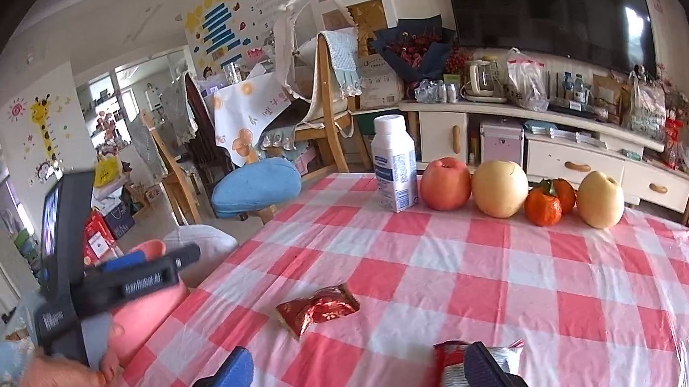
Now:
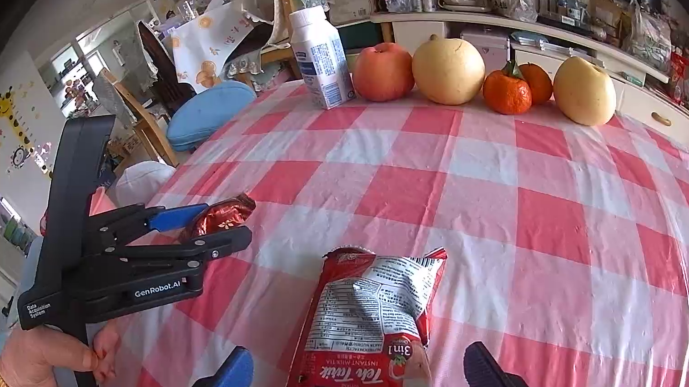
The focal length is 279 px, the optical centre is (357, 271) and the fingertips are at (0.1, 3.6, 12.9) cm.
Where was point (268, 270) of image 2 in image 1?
[383, 356]
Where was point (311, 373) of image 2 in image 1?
out of view
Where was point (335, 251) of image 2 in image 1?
[445, 343]
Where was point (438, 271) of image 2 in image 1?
[520, 356]
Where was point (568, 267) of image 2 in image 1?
[593, 345]
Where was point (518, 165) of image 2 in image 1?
[555, 272]
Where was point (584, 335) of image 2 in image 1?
out of view
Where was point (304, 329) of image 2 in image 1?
out of view
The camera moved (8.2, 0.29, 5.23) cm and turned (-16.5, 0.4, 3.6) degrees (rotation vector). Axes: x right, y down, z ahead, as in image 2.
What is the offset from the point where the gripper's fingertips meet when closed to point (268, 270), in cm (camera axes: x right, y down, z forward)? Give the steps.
In image 1: (383, 356)
Lens distortion: small
Corrected for the turn = (383, 356) rotated by (16.5, -0.4, -3.6) degrees = (383, 272)
Parallax in x = 383 - 268 = 115 px
Pixels from centre = 383 - 357 = 26 px
Depth = (focal length * move right - pixels from centre * move ahead) / parallax = (279 * 8.2 - 26 * 5.23) / 115 = (2287.8 - 135.98) / 115 = 2151.82 / 115 = 18.7 cm
Right of the camera ~ -6.2 cm
Down from the camera ~ 0.0 cm
From the fingertips = (right, down, depth) - fingertips = (-6.2, 0.0, 18.7) - (0.1, 3.6, 12.9) = (-6.3, -3.6, 5.8) cm
Between the fingers? no
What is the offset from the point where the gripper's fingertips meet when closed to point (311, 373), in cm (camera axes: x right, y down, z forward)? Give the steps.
In image 1: out of view, so can't triangulate
Estimated depth ~ 12.2 cm
Right of the camera ~ -2.2 cm
Down from the camera ~ 4.7 cm
From the fingertips = (right, down, depth) - fingertips = (-2.2, 4.7, 12.2) - (0.1, 3.6, 12.9) = (-2.3, 1.1, -0.7) cm
Between the fingers? maybe
